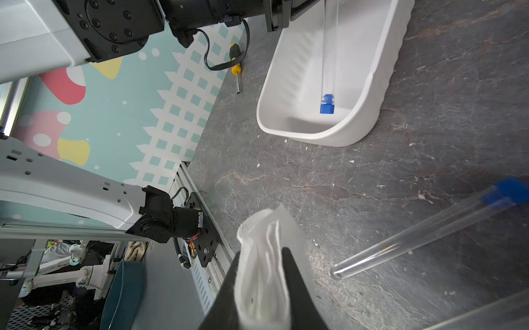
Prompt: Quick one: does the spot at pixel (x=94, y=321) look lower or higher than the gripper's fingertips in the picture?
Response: lower

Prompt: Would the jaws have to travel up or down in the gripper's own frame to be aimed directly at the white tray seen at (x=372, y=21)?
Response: up

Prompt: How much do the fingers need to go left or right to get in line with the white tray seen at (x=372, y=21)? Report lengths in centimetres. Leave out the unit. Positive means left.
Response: -15.1

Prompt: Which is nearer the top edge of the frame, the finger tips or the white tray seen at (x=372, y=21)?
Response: the white tray seen at (x=372, y=21)

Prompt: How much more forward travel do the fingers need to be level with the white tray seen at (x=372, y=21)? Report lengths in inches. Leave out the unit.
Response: 9.6

